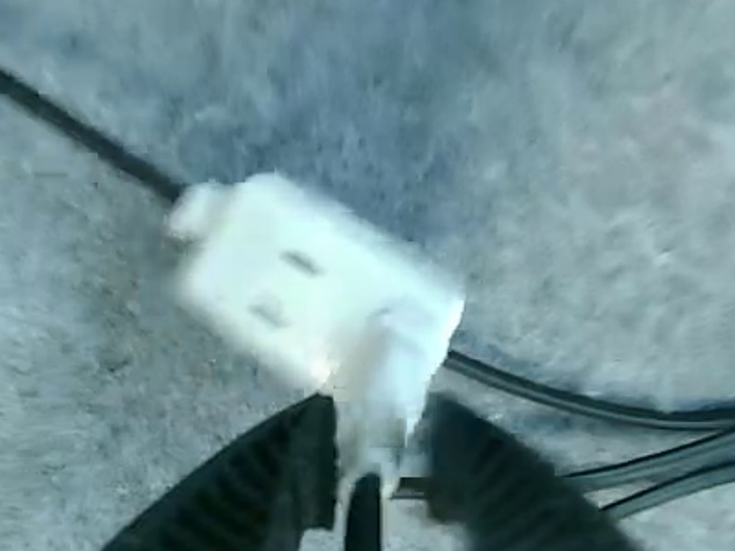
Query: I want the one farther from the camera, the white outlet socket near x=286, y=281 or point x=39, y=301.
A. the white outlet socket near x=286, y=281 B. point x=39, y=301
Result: B
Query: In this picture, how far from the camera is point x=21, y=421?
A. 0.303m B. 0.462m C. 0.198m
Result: C
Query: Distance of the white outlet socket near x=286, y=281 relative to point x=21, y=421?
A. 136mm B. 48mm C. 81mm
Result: C
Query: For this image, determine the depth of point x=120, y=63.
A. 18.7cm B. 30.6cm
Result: A
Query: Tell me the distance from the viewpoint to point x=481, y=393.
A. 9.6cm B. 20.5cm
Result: B
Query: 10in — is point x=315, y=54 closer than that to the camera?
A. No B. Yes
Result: B
